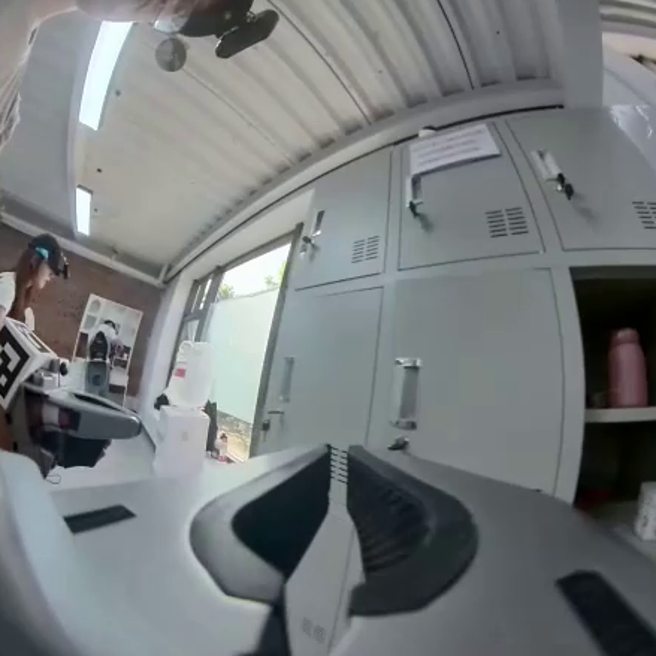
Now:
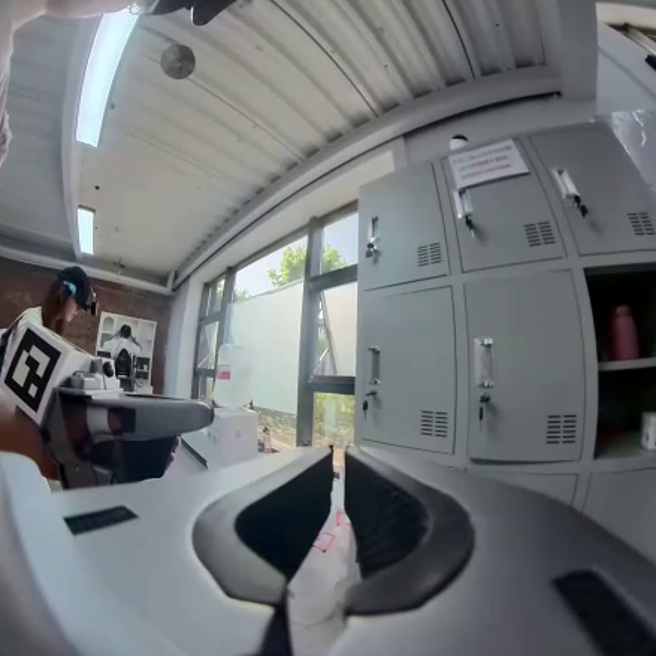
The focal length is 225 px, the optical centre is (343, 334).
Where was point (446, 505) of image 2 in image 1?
on the gripper
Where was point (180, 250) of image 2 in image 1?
[174, 244]
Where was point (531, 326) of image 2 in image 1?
[481, 345]
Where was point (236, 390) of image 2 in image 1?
[191, 390]
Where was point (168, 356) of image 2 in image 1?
[149, 348]
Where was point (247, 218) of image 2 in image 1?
[236, 218]
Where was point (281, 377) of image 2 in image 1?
[247, 383]
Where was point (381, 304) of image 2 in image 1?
[307, 305]
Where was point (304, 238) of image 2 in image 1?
[288, 244]
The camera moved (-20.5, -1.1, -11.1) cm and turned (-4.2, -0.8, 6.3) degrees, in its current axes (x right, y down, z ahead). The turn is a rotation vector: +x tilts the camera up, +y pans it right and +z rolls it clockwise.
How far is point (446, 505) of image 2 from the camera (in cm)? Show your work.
Match in image 1: it moves with the camera, so can't triangulate
Estimated depth ≈ 5.6 cm
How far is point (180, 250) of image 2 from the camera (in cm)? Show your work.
Match in image 1: (174, 244)
Lens distortion: too large to triangulate
Estimated depth ≈ 291.2 cm
